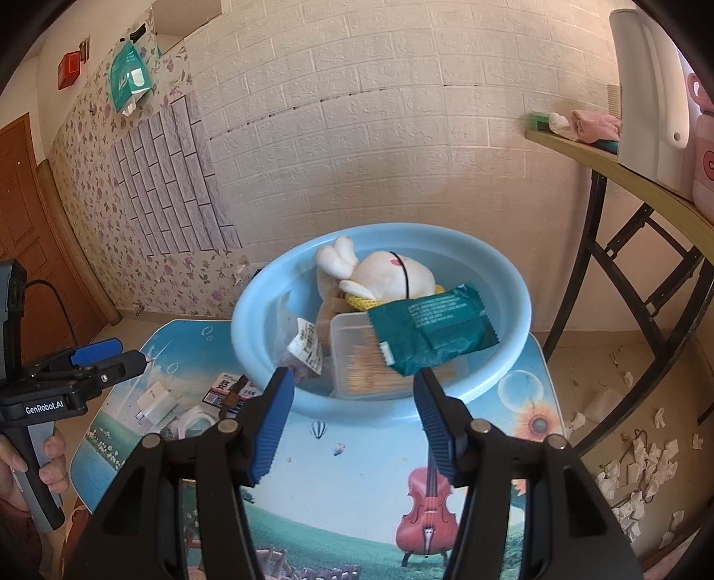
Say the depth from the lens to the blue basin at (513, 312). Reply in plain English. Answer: 18.1 centimeters, roughly.
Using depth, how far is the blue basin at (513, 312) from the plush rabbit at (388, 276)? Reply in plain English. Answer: 10.8 centimeters
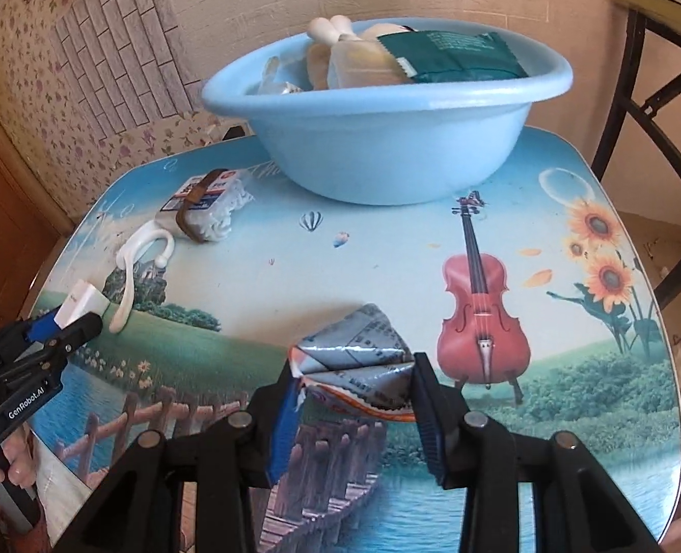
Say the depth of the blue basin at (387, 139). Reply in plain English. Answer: 13.5 centimeters, roughly.
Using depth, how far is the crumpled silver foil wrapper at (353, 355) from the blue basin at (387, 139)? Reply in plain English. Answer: 9.7 centimeters
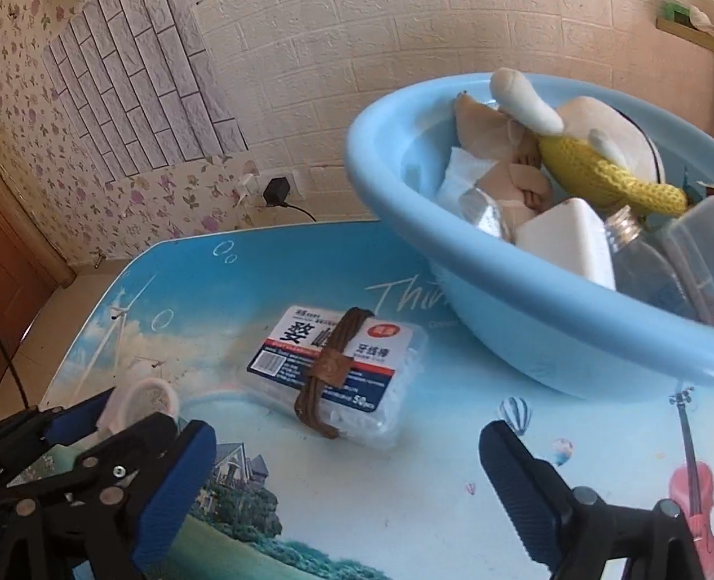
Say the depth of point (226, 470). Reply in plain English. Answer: 14.3 centimeters, roughly.
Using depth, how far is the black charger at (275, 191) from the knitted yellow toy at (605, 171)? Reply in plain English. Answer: 74.8 centimeters
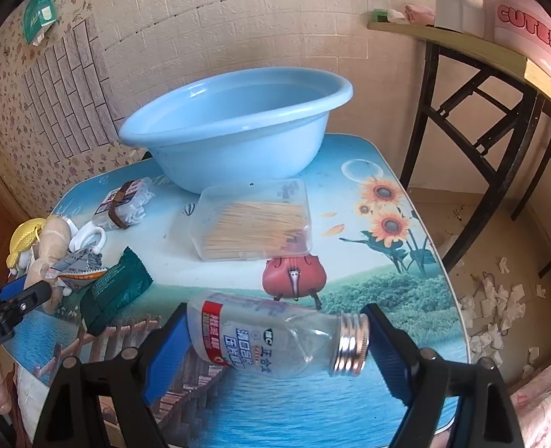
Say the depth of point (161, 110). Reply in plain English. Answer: 26.7 centimeters, roughly.
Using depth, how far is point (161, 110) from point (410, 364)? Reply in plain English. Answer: 35.4 centimeters
